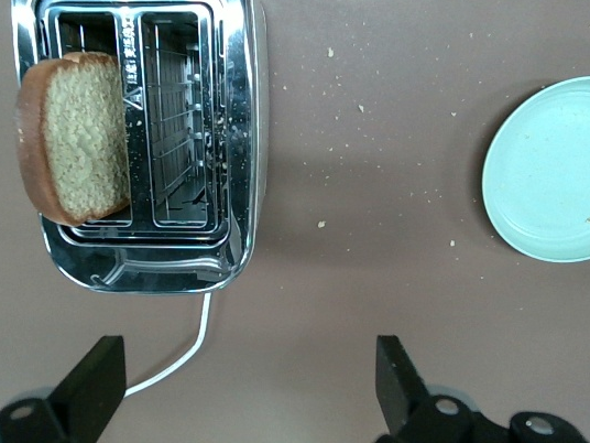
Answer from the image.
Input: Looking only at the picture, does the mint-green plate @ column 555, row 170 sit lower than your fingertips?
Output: No.
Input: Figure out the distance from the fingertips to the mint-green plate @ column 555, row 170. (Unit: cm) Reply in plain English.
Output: The mint-green plate @ column 555, row 170 lies roughly 43.4 cm from the fingertips.
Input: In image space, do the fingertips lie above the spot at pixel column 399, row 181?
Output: No.
